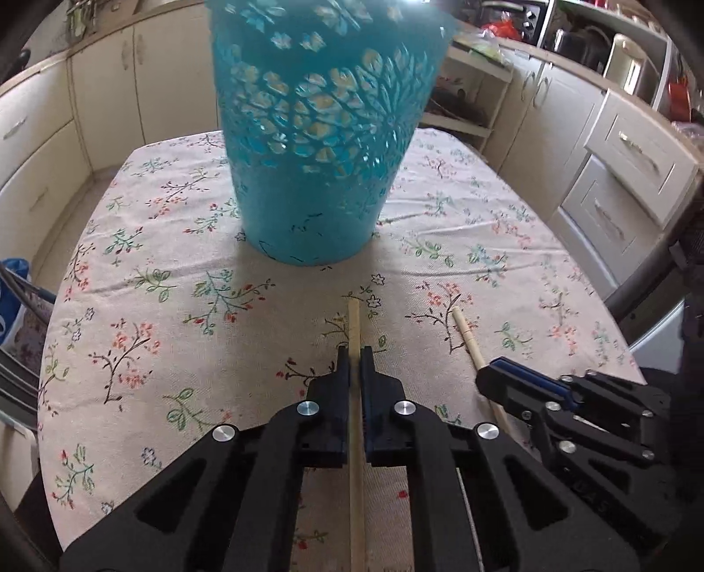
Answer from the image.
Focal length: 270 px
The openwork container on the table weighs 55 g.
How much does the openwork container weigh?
55 g
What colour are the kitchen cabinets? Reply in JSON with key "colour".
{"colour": "white"}
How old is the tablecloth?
can't tell from the photo
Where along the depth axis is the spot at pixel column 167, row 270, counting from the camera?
roughly 15.0 centimetres
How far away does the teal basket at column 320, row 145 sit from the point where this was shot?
roughly 10.4 centimetres
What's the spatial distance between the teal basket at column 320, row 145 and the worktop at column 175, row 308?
roughly 12.1 centimetres
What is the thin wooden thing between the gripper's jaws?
a wooden stick
